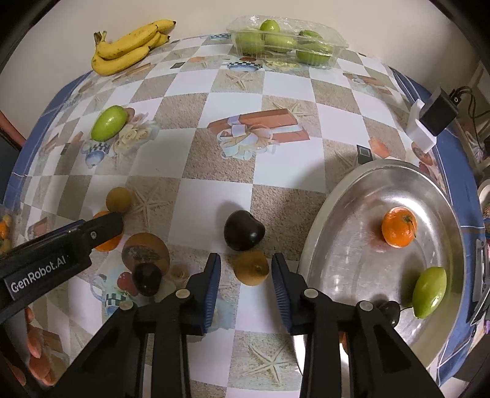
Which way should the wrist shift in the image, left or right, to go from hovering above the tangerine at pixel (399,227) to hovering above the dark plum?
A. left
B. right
A. left
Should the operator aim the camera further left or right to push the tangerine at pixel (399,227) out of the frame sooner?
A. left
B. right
A. left
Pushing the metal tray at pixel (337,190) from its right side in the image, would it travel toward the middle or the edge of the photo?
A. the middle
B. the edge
A. the middle
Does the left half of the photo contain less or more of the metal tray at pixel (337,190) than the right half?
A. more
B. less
B. less
